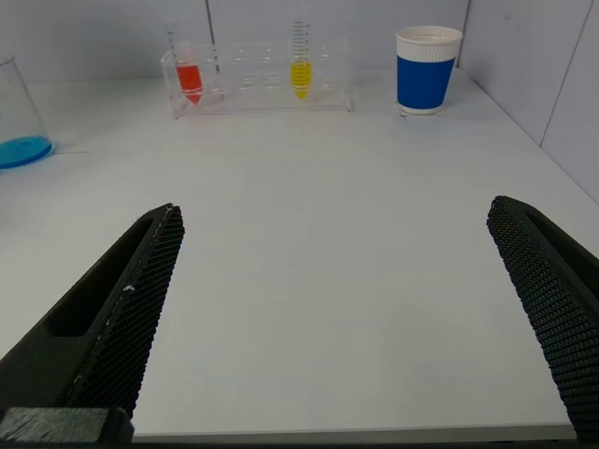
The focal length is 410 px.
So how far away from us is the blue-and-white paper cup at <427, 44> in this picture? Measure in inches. Roughly 17.9 inches
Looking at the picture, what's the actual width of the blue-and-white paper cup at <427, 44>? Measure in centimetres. Roughly 6.2 centimetres
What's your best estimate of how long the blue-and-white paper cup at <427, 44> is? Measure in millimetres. Roughly 107 millimetres
